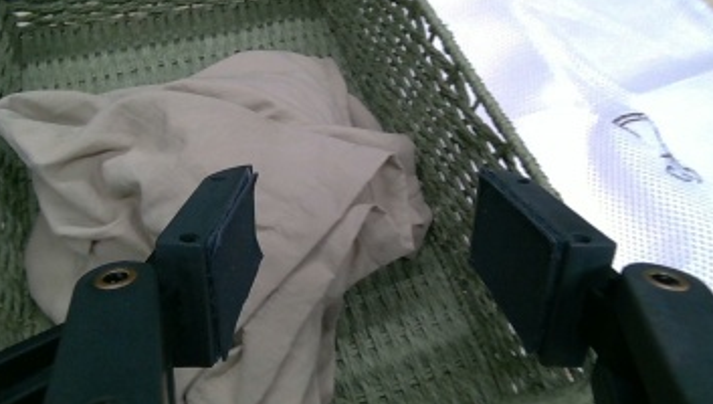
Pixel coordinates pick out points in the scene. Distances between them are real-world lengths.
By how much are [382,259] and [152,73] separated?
9.60 inches

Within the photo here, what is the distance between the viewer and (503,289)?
0.315ft

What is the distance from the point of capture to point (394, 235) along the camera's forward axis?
0.22 metres

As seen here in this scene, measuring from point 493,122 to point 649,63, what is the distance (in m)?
0.32

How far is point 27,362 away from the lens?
0.213 ft

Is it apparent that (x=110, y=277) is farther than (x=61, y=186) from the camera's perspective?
No

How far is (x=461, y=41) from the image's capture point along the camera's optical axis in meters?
0.40

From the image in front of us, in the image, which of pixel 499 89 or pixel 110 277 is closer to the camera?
pixel 110 277

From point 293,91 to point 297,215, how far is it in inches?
3.79

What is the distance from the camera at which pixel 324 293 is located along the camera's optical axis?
195mm

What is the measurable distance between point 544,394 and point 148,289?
0.21 metres

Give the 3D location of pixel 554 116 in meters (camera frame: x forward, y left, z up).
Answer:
(0.366, -0.162, 0.071)

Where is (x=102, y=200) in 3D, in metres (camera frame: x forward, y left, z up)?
(0.214, 0.129, 0.001)

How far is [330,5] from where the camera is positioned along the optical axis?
369 millimetres

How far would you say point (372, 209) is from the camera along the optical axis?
0.699 ft

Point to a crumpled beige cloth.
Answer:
[243,160]

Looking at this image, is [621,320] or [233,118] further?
[233,118]

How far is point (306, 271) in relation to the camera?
0.627ft
